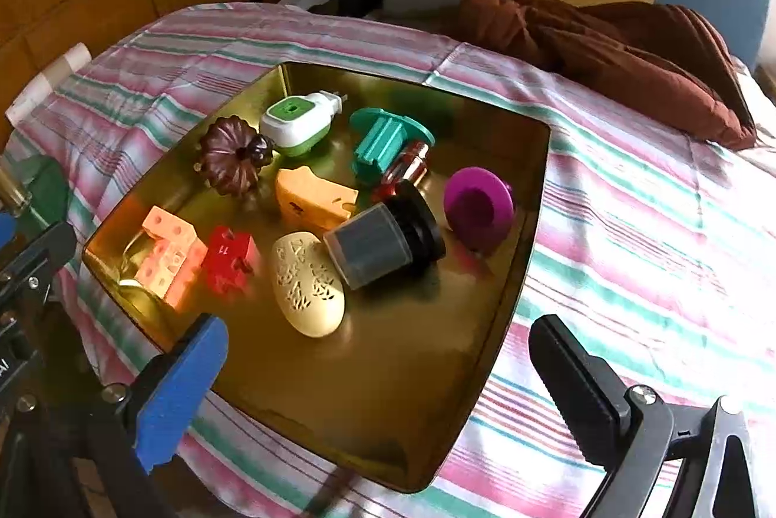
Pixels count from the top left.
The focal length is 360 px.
Q1. With y measured upward from the image's bottom edge, which of the orange cube block seen at 171,253 or the brown pumpkin comes first when sorting by y ascending?
a) the brown pumpkin
b) the orange cube block
A1. b)

Q2. If someone looked at this image through the back of the sheet, on which side of the yellow cheese wedge would they see the orange cube block seen at 171,253, right or left?
a) left
b) right
A2. b)

Q3. Which side edge of the image, right or left, would the brown pumpkin reach if pushed sideways along the longest route out?
a) right
b) left
A3. a)

Q4. If the orange cube block seen at 171,253 rolls and bumps the yellow cheese wedge, does the yellow cheese wedge get pushed left or right as the camera sees it?
a) right
b) left
A4. a)

Q5. To move the brown pumpkin away from the middle of the image, do I slide it left or right?
a) left
b) right
A5. a)

